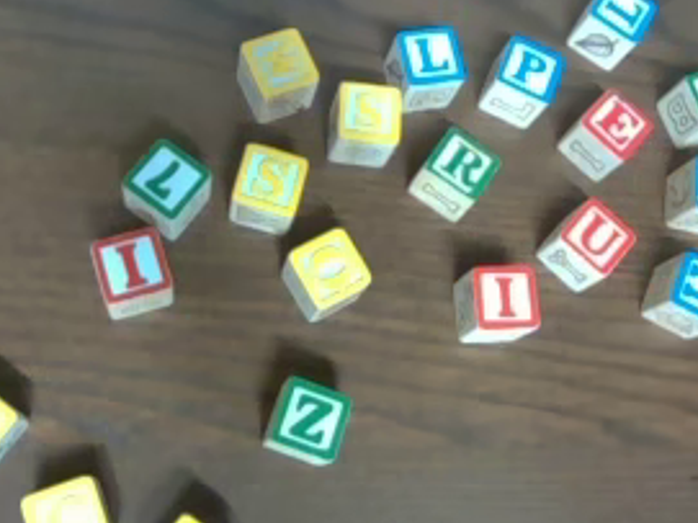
After releasing the blue-faced cube at <426, 70>, which way in the camera image should the wrist move to get to the yellow wooden cube at <65, 519>, left or right?

Left

If the photo were rotated 180 degrees, which side would the yellow wooden cube at <65, 519> end up on, right or left?

Right

